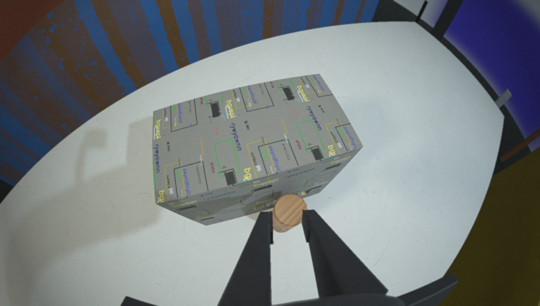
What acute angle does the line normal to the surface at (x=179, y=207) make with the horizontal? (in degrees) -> 0
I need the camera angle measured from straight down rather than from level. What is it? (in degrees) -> 27
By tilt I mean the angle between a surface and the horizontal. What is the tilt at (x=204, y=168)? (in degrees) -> 0
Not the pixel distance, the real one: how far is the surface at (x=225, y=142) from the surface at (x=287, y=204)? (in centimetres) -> 7.1
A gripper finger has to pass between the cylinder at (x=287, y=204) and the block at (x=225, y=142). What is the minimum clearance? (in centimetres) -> 0.6
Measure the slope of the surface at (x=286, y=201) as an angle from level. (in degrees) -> 0
